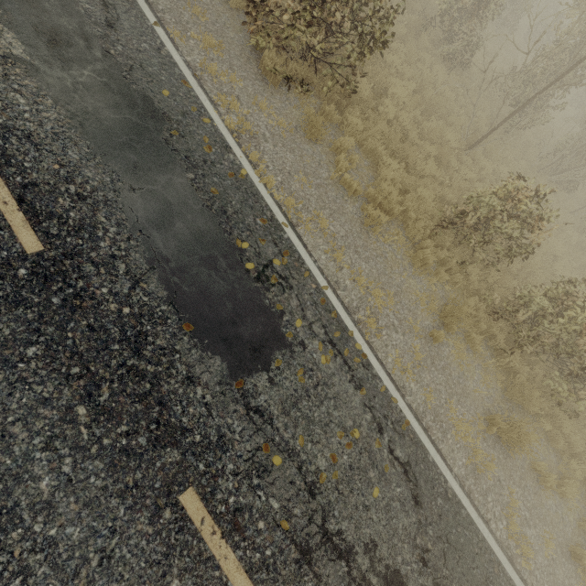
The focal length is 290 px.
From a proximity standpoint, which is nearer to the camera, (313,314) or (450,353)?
(313,314)

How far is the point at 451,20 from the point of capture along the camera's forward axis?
432 inches

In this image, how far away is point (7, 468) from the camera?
9.78 ft

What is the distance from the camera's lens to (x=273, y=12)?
6.79 m

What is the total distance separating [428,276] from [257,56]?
6.86 metres

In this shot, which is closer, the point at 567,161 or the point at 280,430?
the point at 280,430

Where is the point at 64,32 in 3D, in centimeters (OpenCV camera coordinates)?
(-374, -426, 479)

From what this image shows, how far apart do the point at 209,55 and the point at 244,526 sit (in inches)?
342

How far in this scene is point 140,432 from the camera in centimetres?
354

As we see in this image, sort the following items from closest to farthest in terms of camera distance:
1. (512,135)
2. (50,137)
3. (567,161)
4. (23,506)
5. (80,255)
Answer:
(23,506), (80,255), (50,137), (567,161), (512,135)

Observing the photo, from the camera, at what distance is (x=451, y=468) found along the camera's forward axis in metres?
5.75

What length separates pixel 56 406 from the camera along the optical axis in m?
3.29

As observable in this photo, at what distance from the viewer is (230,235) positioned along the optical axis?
500 cm

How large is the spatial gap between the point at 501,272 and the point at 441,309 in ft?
8.86

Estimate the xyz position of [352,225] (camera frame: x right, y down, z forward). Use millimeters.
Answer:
(1382, -1550, 6750)

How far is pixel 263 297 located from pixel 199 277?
3.51 ft

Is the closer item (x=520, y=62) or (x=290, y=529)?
(x=290, y=529)

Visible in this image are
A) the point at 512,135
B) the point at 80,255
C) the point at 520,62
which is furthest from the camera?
the point at 520,62

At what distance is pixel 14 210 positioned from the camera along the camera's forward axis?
3686 millimetres

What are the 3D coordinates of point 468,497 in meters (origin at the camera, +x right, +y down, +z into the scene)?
(3.36, 3.92, 5.61)

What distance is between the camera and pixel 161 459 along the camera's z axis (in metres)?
3.55

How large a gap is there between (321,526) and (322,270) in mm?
4137

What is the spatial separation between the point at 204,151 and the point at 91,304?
10.8 feet
